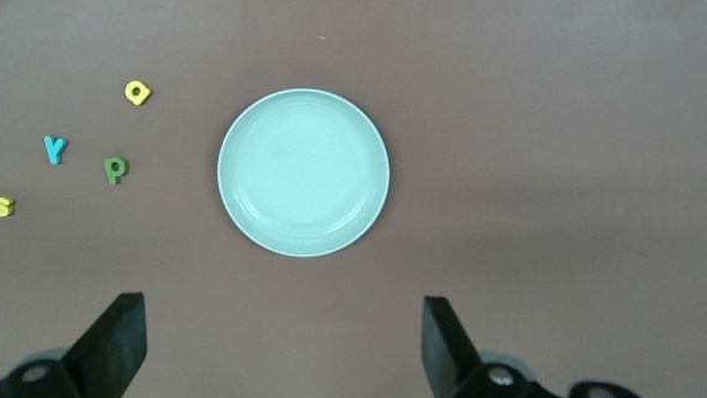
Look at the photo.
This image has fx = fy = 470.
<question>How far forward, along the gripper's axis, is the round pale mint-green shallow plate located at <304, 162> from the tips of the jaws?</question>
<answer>40.2 centimetres</answer>
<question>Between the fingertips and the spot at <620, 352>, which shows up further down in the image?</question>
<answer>the spot at <620, 352></answer>
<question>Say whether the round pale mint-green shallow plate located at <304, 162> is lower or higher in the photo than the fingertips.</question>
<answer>higher</answer>
